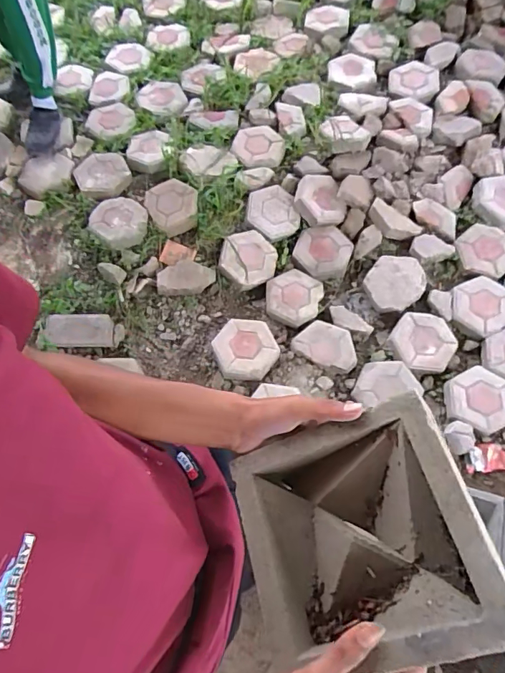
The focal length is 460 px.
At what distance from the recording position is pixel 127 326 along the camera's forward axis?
1.540 meters

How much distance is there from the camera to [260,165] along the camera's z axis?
1756mm

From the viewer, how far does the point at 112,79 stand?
1910 millimetres

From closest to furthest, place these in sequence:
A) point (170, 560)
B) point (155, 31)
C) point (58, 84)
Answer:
point (170, 560) < point (58, 84) < point (155, 31)

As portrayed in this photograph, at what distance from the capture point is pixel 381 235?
1.681 metres

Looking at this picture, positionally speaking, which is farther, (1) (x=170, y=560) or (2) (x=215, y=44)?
(2) (x=215, y=44)

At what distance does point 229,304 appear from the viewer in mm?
1603

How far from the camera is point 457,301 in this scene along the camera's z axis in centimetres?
159.8

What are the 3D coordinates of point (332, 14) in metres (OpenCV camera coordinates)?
(0.352, -1.428, 2.050)

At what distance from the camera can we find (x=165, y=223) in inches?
62.67

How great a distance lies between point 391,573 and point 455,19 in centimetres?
245.0

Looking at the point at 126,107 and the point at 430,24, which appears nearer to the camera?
the point at 126,107

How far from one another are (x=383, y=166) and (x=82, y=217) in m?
1.131

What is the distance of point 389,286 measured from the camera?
162.5 centimetres

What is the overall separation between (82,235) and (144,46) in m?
0.982

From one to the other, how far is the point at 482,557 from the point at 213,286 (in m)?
1.327

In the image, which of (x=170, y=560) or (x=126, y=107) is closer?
(x=170, y=560)

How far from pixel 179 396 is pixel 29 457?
0.228 meters

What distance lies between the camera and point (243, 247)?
1.636 meters

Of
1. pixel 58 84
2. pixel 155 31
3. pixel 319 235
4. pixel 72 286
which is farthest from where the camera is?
pixel 155 31

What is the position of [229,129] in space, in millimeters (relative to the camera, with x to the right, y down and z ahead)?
(-91, -816, 1806)

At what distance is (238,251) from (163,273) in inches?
10.85

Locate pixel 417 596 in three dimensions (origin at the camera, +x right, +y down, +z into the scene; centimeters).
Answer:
(13.8, 21.8, 38.4)
